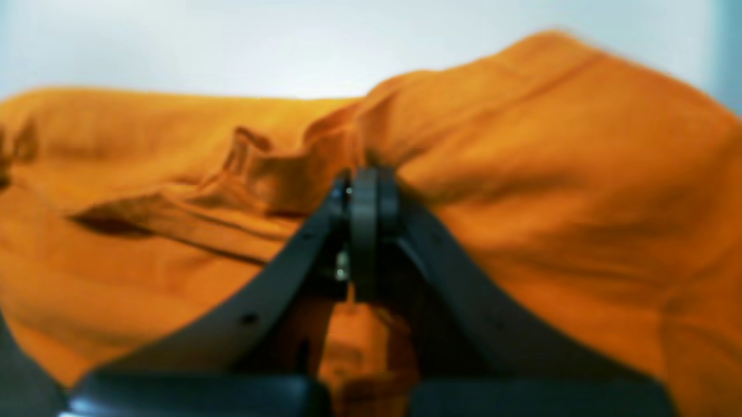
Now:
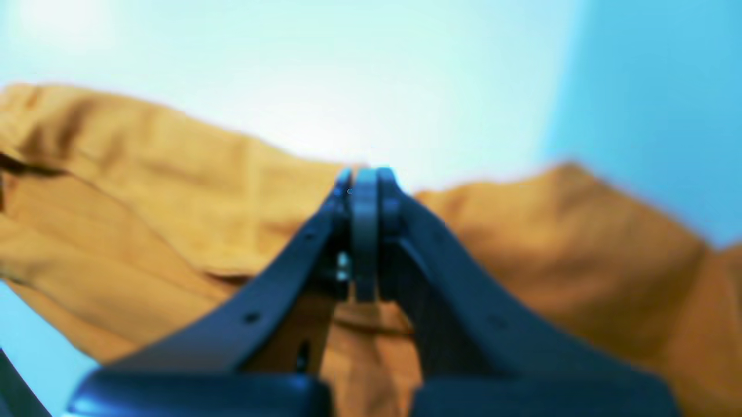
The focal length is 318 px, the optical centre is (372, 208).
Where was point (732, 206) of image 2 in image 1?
out of view
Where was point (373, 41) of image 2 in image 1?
out of view
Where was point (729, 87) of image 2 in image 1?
out of view
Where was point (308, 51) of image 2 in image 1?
out of view
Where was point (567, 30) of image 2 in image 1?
out of view
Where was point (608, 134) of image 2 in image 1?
out of view
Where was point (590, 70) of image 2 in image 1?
out of view
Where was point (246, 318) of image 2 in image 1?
on the gripper
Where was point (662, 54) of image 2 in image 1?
out of view
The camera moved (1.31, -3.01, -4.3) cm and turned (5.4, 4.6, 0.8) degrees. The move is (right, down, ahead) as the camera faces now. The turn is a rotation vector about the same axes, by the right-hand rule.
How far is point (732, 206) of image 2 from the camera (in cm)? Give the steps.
In image 1: out of view, so can't triangulate
Depth by eye ≈ 12.7 cm
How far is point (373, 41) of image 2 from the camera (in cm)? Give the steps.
In image 1: out of view, so can't triangulate
Depth by eye ≈ 18.2 cm
